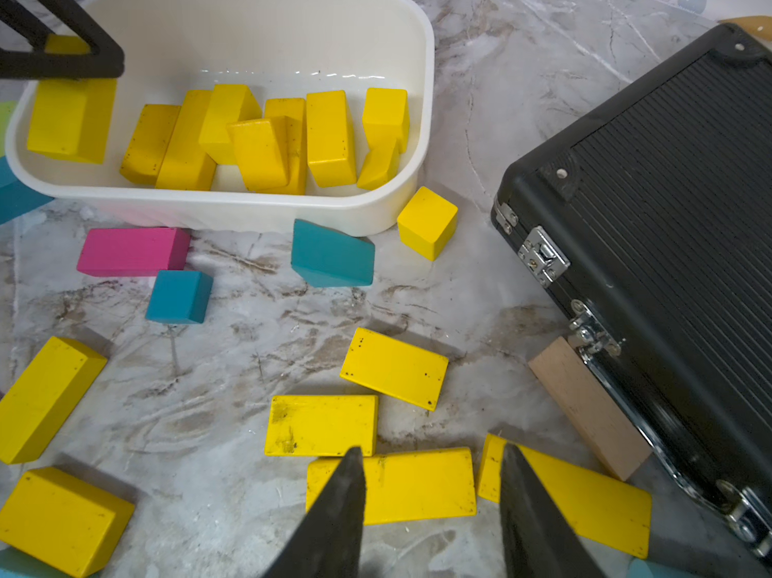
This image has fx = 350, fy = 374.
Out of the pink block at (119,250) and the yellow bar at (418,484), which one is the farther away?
the pink block
